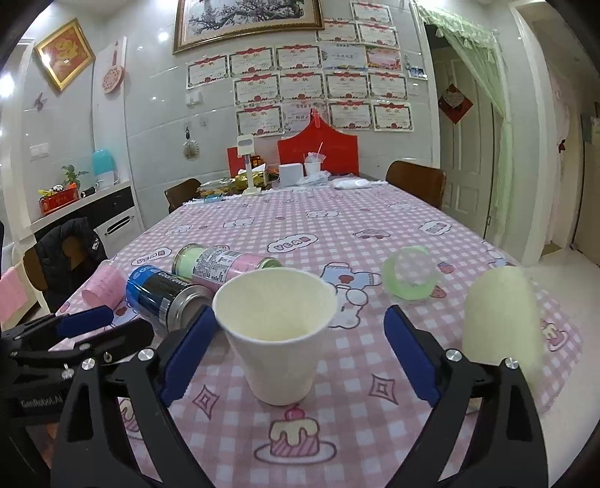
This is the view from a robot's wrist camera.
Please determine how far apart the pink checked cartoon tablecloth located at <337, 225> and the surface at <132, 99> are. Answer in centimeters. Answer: 165.7
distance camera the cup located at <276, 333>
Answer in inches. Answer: 6.6
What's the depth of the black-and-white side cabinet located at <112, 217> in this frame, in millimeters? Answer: 1090
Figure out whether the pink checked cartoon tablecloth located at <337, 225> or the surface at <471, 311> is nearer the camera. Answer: surface at <471, 311>
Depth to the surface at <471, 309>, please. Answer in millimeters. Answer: 150
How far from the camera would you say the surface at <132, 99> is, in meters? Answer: 1.047
